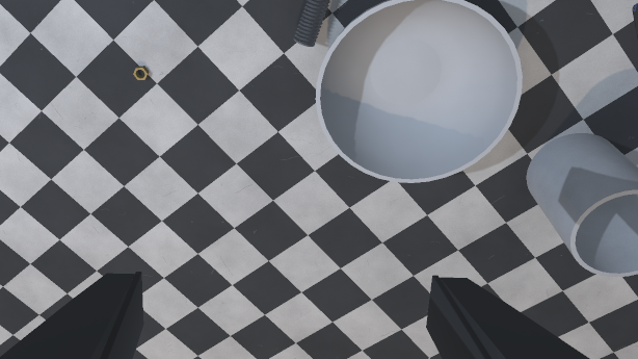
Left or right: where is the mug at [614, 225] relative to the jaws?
right
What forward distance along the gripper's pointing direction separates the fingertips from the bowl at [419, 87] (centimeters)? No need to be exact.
26 centimeters
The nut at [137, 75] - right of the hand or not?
no
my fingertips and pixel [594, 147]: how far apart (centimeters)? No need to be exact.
33 centimeters
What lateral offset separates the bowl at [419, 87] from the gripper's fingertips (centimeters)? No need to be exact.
11 centimeters right
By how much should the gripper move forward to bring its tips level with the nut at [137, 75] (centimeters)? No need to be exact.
28 centimeters
